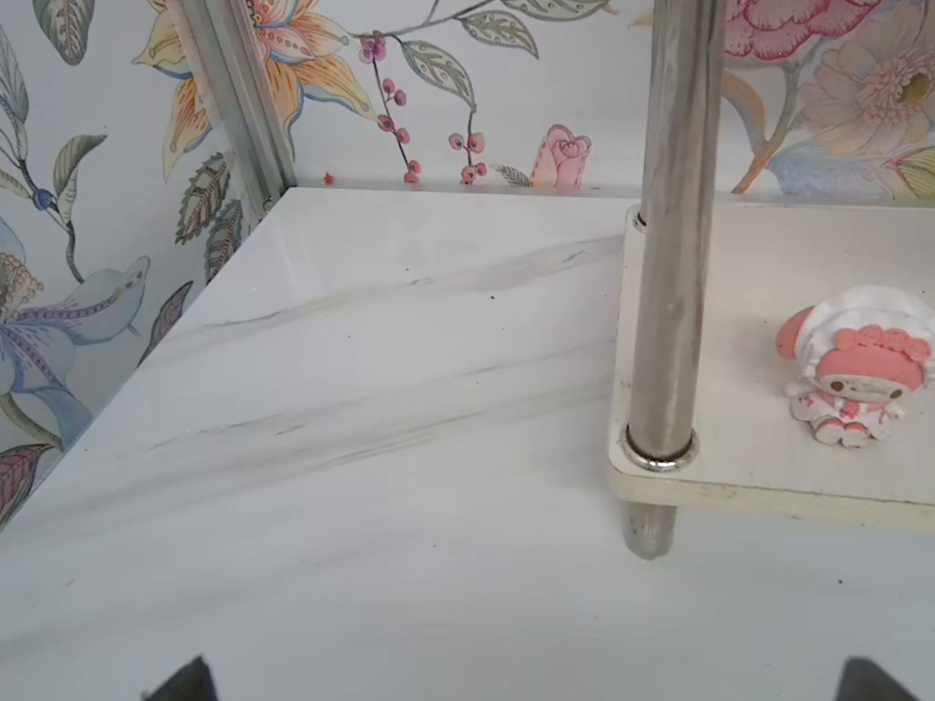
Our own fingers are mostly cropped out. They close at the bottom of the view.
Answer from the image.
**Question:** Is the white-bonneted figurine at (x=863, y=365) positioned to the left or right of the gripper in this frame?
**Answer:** Right!

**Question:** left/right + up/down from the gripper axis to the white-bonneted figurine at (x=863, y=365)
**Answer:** Move 12.2 cm to the right and 2.5 cm down.

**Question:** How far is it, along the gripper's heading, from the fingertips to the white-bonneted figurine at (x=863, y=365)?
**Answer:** Around 14.1 cm to go.

